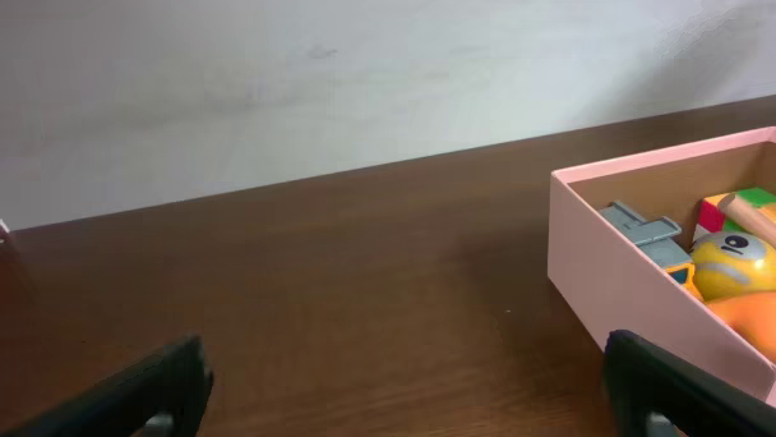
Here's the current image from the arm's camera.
Along the tool axis, the yellow toy at (738, 263) sits beyond the tool tip by 158mm.
To center on the yellow toy at (738, 263), the arm must translate right.
